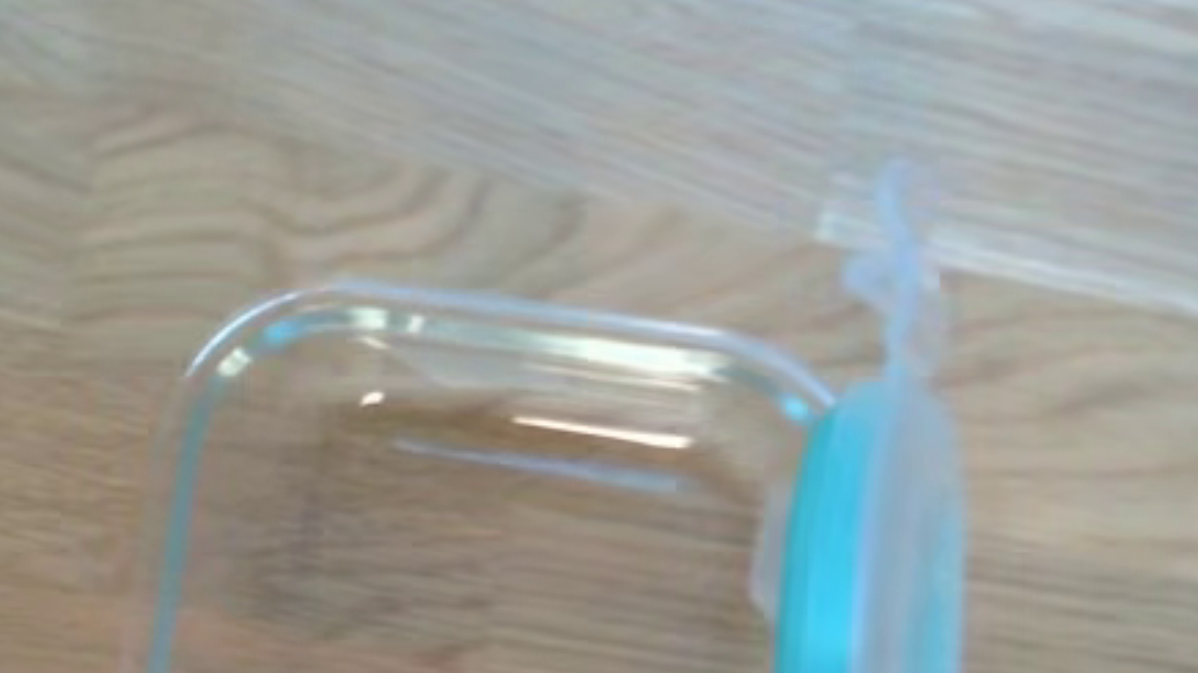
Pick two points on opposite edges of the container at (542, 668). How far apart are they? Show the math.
Actual span ≈ 16.5 cm
Edge pixels: (144, 583), (960, 583)
Span in the image = 960 - 144 = 816 px
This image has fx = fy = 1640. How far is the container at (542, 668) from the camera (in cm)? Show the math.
Depth = focal length × actual span / span in the image = 1640 × 16.5 / 816 = 33.2 cm
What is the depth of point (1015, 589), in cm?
32.6
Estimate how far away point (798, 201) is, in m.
0.336
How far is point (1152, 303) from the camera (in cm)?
32.9
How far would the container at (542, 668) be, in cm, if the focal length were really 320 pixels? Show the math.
Depth = focal length × actual span / span in the image = 320 × 16.5 / 816 = 6.5 cm
